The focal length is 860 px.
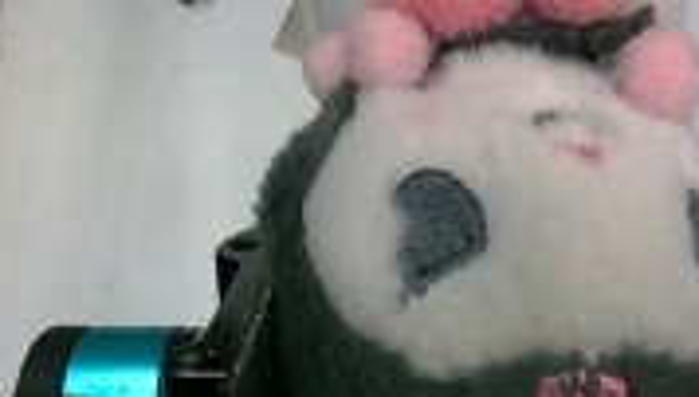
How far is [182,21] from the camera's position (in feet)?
0.94

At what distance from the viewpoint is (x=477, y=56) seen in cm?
7.2

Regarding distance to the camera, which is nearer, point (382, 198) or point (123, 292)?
point (382, 198)

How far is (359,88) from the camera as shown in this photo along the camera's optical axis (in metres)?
0.07

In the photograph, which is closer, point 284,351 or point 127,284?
point 284,351

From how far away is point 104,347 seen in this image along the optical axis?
0.07 meters

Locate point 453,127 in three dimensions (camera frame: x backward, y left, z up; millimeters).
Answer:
(-67, -8, 5)

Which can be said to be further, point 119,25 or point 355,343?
point 119,25

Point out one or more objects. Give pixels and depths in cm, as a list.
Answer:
- plush toy [504,351]: 5.8 cm

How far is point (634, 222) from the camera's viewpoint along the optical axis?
0.209 ft

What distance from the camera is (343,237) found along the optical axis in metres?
0.06

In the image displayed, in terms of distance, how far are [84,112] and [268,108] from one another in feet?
0.18

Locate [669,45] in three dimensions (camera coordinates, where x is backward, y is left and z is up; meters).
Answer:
(-0.072, -0.027, 0.013)

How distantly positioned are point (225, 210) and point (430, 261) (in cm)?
19.3

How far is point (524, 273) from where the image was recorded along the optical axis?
0.06 m

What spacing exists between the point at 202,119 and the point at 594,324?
0.716 ft

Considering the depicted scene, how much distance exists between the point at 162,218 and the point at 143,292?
0.02 meters

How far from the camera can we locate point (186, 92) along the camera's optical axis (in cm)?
27.2
